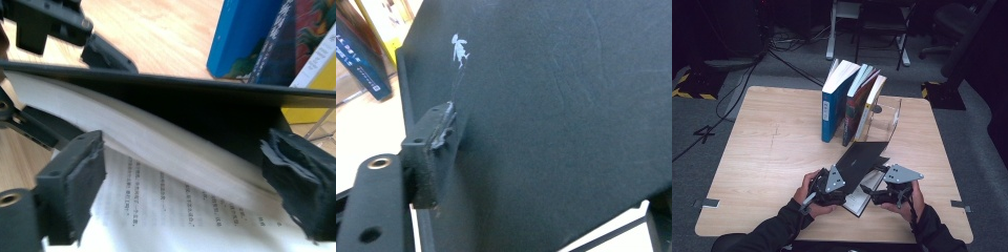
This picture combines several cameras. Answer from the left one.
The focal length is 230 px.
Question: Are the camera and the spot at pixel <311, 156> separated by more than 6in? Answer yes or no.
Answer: No

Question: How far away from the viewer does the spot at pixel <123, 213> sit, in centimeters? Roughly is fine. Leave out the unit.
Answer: 13

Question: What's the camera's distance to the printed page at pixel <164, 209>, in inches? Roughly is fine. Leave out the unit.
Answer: 5

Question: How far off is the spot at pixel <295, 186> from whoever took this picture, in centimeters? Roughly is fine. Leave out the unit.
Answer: 7

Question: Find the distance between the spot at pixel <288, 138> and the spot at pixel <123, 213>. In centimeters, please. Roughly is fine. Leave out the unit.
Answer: 9

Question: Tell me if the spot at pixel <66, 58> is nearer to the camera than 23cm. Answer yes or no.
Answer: No

